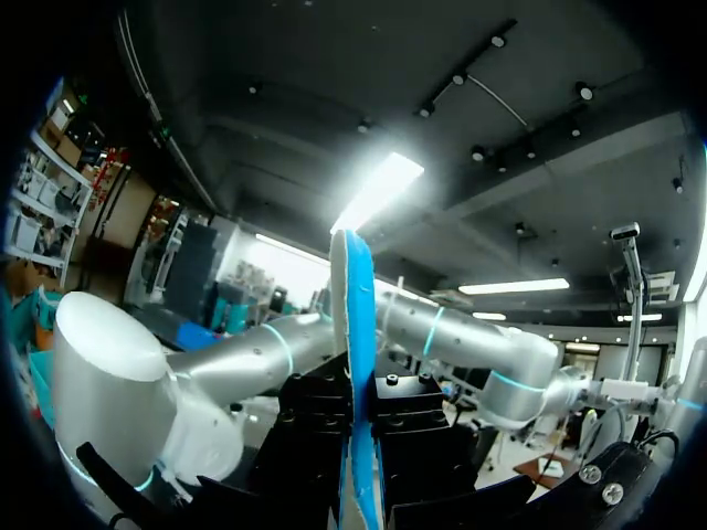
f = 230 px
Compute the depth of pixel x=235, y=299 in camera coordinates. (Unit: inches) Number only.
66
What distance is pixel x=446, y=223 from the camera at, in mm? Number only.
2620
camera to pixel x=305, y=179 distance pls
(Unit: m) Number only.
2.97
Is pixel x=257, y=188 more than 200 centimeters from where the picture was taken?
Yes.
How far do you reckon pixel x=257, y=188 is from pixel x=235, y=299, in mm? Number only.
2578
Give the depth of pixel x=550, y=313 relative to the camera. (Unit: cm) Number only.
396
